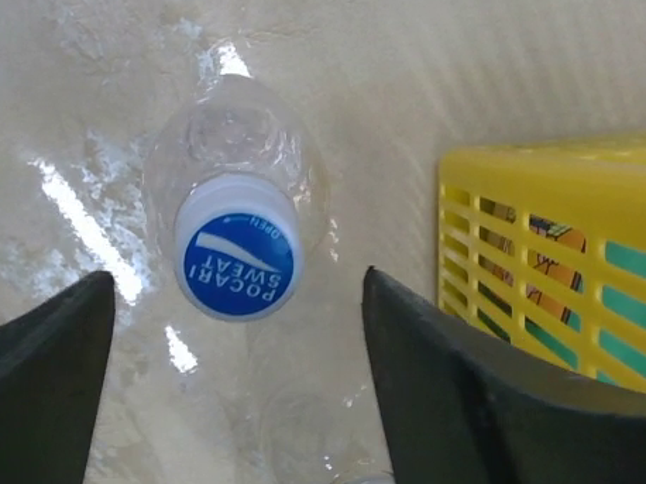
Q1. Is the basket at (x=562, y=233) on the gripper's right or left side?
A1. right

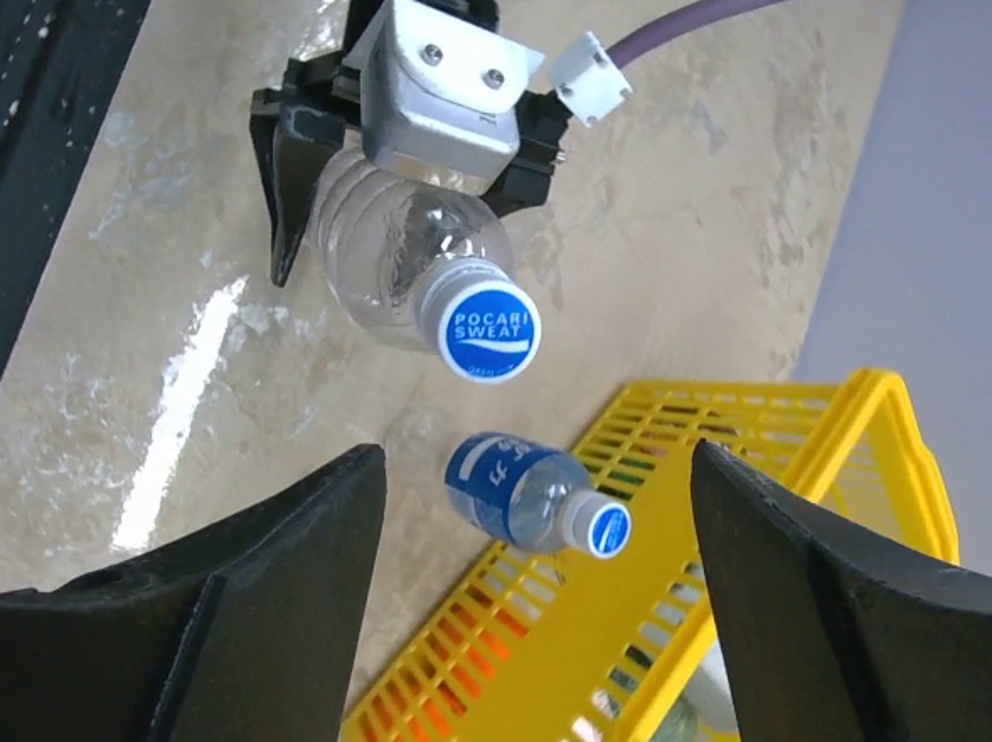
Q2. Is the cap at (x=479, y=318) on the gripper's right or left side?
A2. left

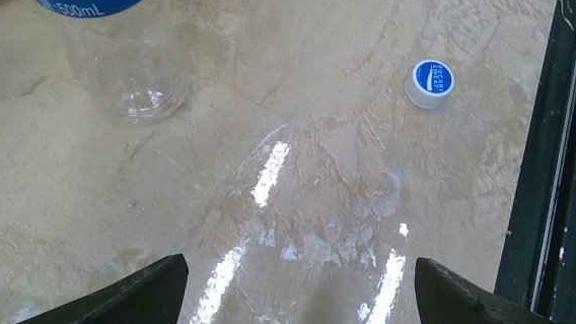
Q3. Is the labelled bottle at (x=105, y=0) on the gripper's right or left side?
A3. left

